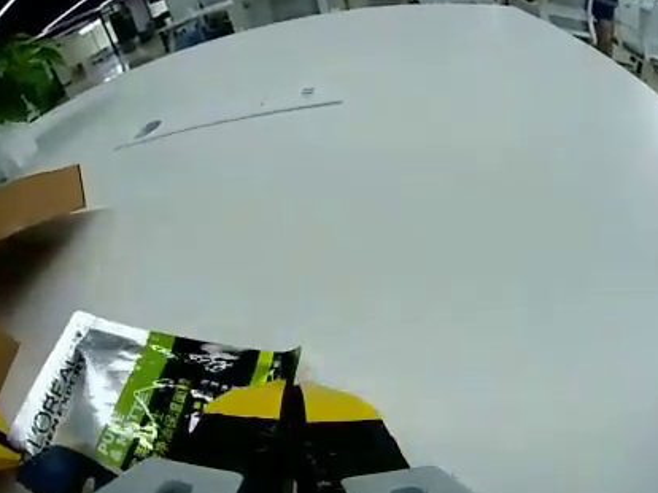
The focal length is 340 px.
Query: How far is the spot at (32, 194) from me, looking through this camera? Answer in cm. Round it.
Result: 18cm
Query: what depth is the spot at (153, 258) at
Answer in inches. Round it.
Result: 8in
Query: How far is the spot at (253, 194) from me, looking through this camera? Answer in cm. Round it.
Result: 22cm
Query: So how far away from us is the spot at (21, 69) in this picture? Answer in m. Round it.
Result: 0.37m
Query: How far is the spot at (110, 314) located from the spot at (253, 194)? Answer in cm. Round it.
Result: 12cm
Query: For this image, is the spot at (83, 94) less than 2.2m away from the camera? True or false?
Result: True
